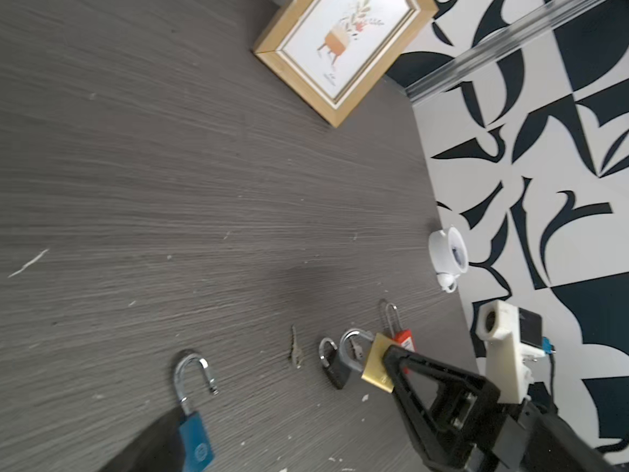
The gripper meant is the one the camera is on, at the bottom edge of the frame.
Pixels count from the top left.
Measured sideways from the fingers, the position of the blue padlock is 10.8 cm to the left.
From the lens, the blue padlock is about 25.1 cm away.
